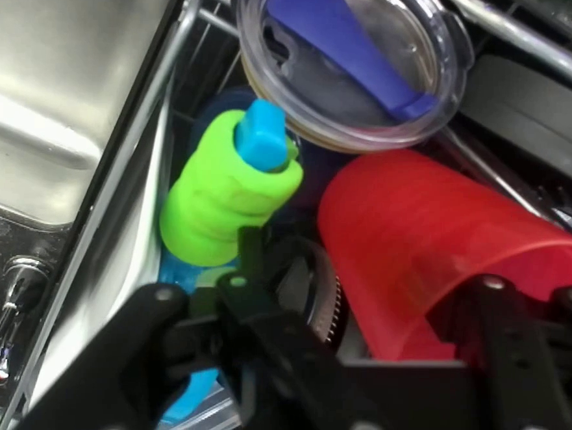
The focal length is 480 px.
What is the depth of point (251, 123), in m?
0.151
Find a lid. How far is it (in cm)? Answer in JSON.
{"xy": [358, 50], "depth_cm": 17.1}
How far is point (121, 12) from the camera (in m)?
0.466
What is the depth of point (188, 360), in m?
0.117
